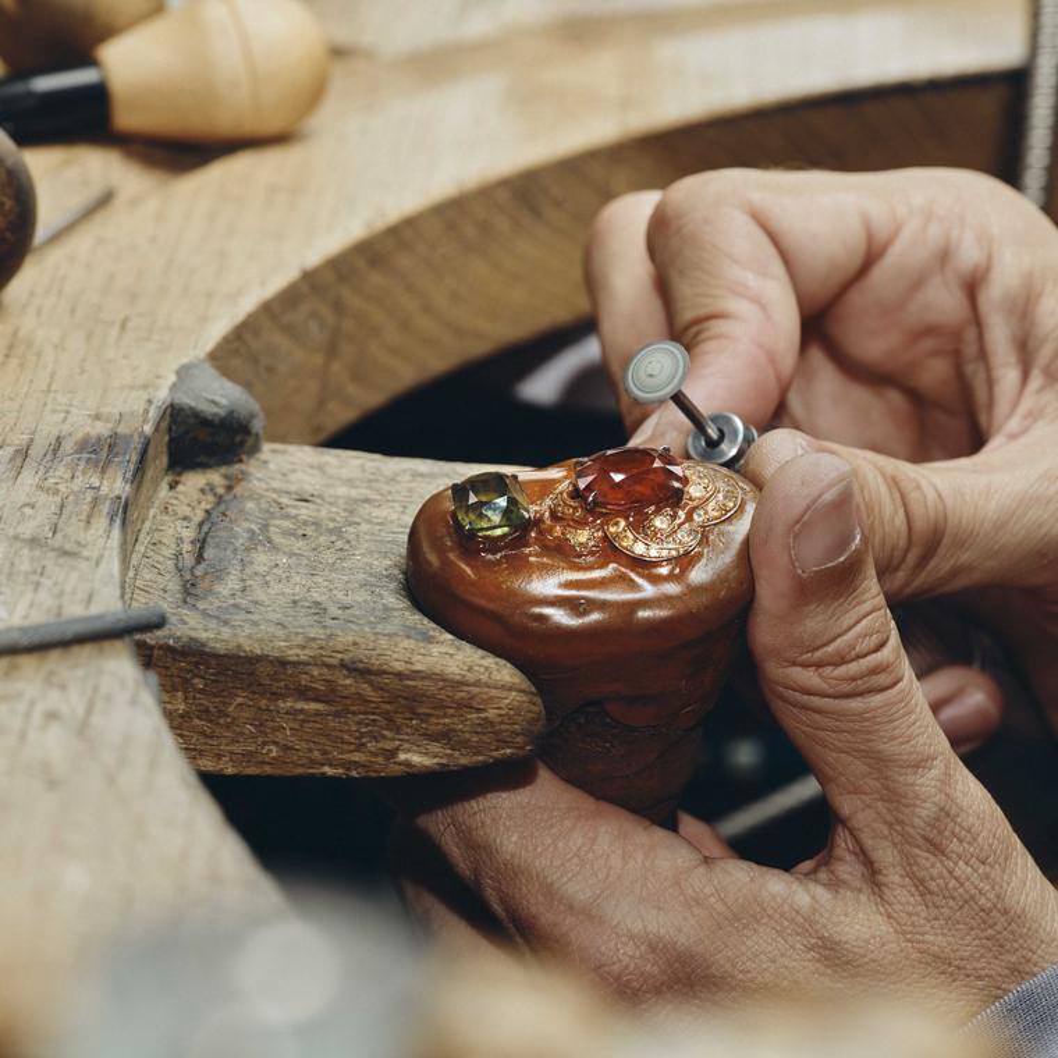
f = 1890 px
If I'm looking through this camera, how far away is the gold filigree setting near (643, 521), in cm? approximately 32.0 cm
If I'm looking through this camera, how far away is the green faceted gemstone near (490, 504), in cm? approximately 31.6 cm
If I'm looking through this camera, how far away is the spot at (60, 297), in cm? approximately 40.9 cm
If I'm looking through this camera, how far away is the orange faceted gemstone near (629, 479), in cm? approximately 32.3 cm
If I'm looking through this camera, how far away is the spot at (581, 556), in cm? approximately 31.6 cm
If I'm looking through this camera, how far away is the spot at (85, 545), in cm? approximately 31.5 cm
